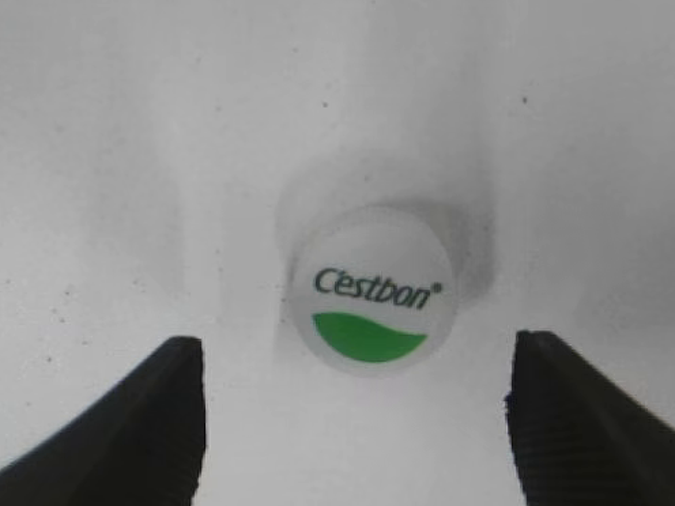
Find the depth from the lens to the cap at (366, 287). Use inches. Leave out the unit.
4.4
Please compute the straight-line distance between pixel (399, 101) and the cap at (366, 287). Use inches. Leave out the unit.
1.3
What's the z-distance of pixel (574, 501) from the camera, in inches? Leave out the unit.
3.6
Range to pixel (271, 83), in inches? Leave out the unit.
4.5
